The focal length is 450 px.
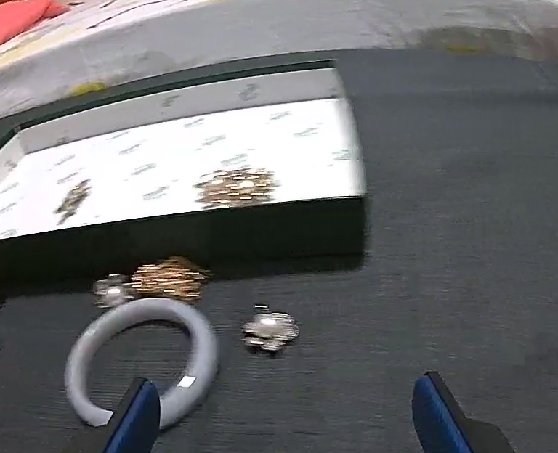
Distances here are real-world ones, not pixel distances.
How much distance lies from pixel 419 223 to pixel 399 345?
0.265 feet

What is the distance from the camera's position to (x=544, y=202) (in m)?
0.229

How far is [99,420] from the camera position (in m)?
0.150

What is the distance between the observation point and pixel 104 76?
646 millimetres

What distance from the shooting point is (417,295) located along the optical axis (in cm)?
19.0

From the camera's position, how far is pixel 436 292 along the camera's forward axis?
189 mm

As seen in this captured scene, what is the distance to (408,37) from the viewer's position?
54.8cm

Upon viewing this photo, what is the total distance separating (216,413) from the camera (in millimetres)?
158

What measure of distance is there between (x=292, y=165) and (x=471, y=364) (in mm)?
177

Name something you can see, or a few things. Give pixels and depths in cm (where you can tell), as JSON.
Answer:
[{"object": "white floor", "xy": [142, 190], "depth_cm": 29.9}, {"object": "pale jade bangle", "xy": [142, 365]}, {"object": "gold brooch", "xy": [168, 279], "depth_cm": 20.9}]

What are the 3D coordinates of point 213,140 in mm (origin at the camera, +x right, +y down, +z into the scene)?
(-50, -68, 342)

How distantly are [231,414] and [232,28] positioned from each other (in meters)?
0.559

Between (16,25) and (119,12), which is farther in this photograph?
(16,25)

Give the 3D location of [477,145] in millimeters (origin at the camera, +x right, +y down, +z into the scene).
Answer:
(137, -59, 286)

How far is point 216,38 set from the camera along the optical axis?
0.596 meters

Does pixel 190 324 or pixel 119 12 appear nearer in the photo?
pixel 190 324

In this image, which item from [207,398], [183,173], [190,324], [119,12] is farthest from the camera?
[119,12]

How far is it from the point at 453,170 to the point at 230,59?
1.421 ft
